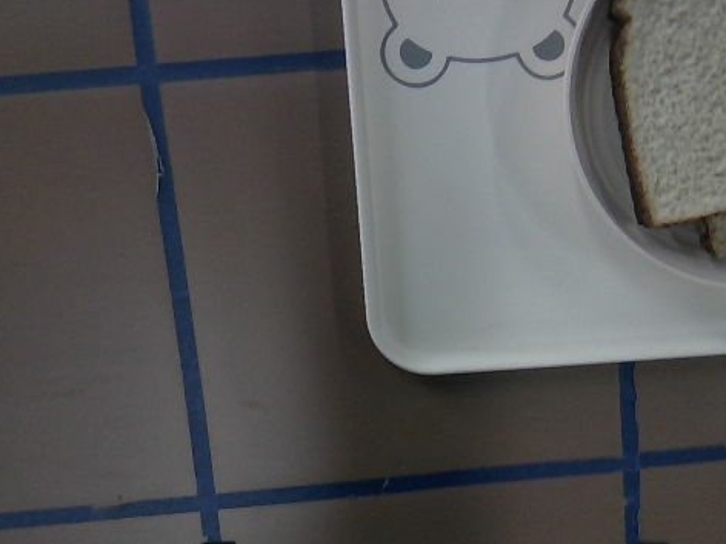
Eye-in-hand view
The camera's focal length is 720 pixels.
Question: Depth of the spot at (571,543) from the viewer in inches? Answer in a sentence.
Answer: That's 18.2 in.

Question: How far back from the lens is the spot at (360,286) in inches? Tell me briefly.
Answer: Around 17.2 in.

Question: Depth ordering question: the spot at (100,523) in front of the spot at (360,143) relative to the camera? Return a boolean.
Answer: False

